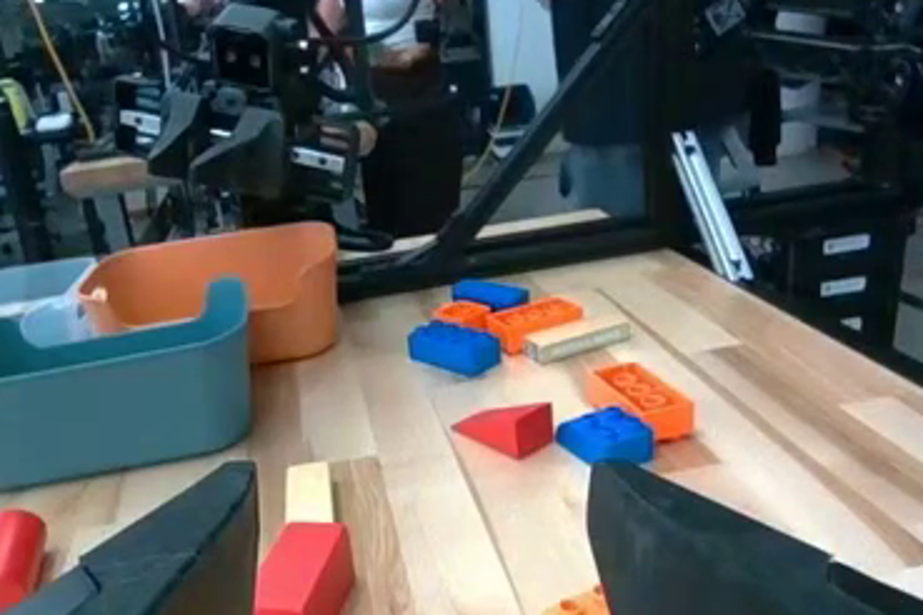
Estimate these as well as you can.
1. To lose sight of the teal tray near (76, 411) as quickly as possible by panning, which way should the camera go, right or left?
Right
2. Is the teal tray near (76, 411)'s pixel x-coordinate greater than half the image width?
No
